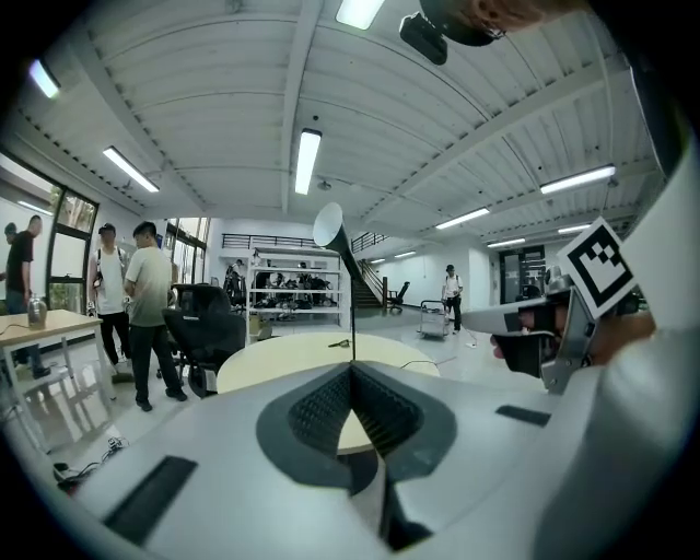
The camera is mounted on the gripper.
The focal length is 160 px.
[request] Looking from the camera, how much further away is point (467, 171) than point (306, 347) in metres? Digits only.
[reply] 1.11
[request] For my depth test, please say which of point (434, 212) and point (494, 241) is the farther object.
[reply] point (494, 241)
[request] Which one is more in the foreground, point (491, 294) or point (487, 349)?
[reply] point (487, 349)
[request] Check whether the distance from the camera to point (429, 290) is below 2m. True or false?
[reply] false
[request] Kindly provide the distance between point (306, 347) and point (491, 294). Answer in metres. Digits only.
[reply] 6.55
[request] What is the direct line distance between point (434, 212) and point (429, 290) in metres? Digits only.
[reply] 2.66
